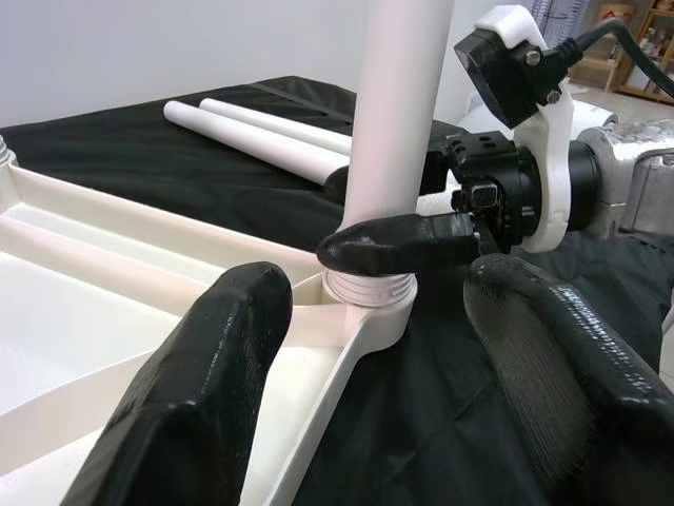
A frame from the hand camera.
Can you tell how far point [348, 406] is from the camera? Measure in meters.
Roughly 0.22 m.
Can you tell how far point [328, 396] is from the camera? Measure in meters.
Roughly 0.19 m.
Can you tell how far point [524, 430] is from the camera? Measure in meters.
Roughly 0.08 m.
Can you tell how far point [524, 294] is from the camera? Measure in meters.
Roughly 0.08 m.
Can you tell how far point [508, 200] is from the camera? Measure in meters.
Roughly 0.21 m.
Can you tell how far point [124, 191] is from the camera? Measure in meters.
Roughly 0.37 m.
